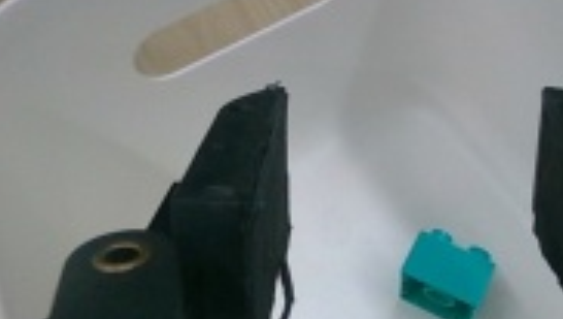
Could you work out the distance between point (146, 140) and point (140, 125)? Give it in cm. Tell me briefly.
roughly 0.9 cm
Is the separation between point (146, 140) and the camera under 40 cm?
yes
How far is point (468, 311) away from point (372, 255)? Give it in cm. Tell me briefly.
Estimated: 5.1 cm.
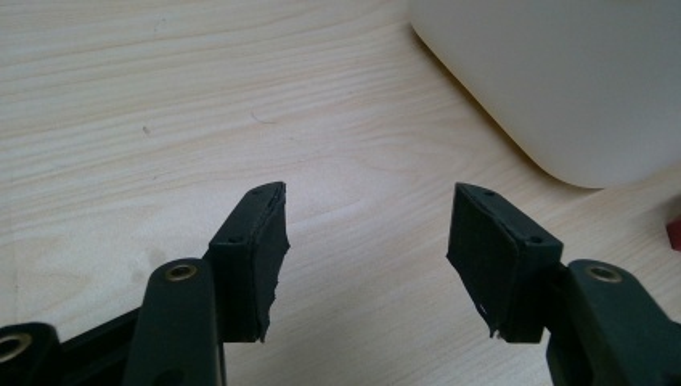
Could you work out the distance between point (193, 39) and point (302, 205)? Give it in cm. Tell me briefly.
roughly 12.8 cm
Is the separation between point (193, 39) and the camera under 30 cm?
yes
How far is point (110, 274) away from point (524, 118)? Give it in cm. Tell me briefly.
Estimated: 19.2 cm.
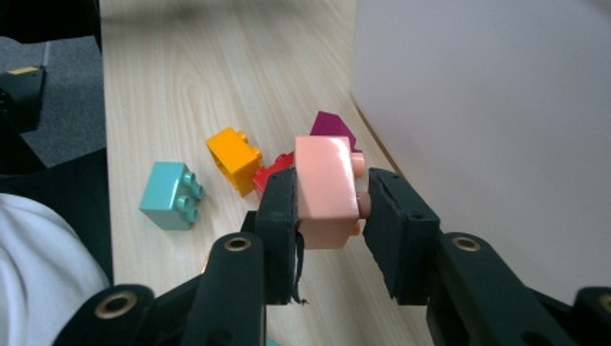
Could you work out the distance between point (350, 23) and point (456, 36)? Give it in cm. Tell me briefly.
roughly 21.3 cm
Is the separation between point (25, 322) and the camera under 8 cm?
no
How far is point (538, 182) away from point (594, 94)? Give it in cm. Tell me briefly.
Estimated: 3.7 cm.
